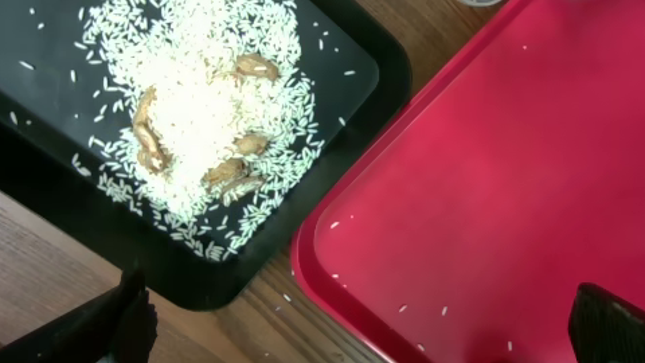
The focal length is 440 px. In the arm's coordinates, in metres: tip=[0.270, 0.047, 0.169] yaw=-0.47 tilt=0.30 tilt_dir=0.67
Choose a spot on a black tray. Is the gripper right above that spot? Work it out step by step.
Black tray: at (12, 30)
Going straight down, the gripper lands at: (324, 154)
Error right in the image ≈ -0.168 m
Error up in the image ≈ 0.070 m
Image right, in the arm's axes = (cos(yaw), sin(yaw)) = (cos(-0.47), sin(-0.47)) = (0.892, -0.453)
Image up, in the arm's axes = (-sin(yaw), cos(yaw)) = (0.453, 0.892)
Move = error right · image right + error up · image up = -0.168 · (0.892, -0.453) + 0.070 · (0.453, 0.892) = (-0.118, 0.139) m
New position = tip + move = (0.270, 0.047) + (-0.118, 0.139) = (0.152, 0.186) m
Distance to move = √((-0.118)² + 0.139²) = 0.182 m
Lined up (within 0.02 m)? 0.182 ≥ 0.02, so no
